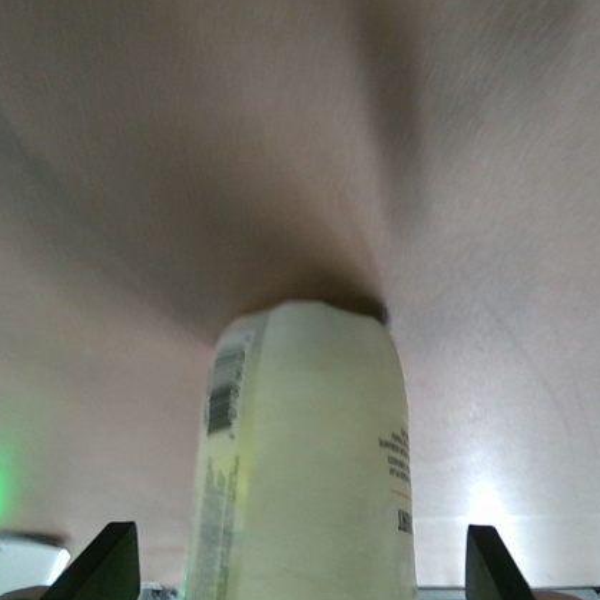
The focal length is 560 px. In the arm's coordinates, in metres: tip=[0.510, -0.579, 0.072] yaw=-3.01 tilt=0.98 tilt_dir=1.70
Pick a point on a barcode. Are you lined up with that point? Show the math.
Barcode: pixel (232, 357)
Going straight down, the gripper lands at: (307, 309)
Gap right in the image: about -0.025 m
Gap up in the image: about 0.008 m (measured parallel to the ground, though from here the point appears below the landing spot)
Image right, in the arm's axes = (cos(yaw), sin(yaw)) = (cos(-3.01), sin(-3.01)) = (-0.991, -0.131)
Image up, in the arm's axes = (-sin(yaw), cos(yaw)) = (0.131, -0.991)
Move = gap right * image right + gap up * image up = -0.025 * (-0.991, -0.131) + 0.008 * (0.131, -0.991) = (0.026, -0.005) m
Target = tip + move = (0.510, -0.579) + (0.026, -0.005) = (0.536, -0.584) m
Distance to move = sqrt(0.026^2 + (-0.005)^2) = 0.026 m
Lined up (within 0.02 m)? 0.026 >= 0.02, so no
